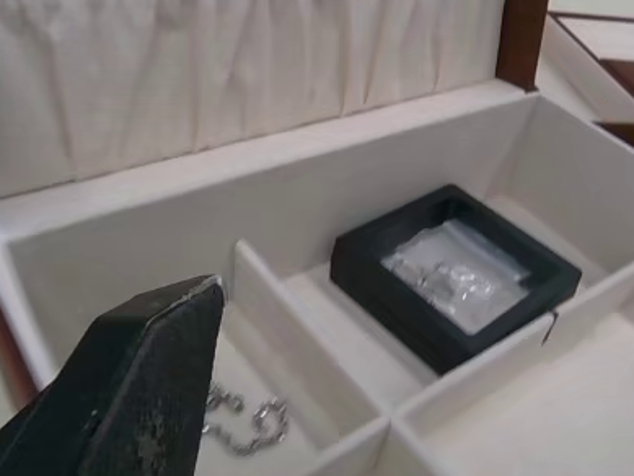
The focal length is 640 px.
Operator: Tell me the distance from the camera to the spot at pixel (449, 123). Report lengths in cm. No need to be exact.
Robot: 24 cm
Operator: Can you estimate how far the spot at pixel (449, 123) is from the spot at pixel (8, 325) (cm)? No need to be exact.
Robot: 16 cm
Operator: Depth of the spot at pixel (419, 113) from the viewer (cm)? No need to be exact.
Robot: 25 cm
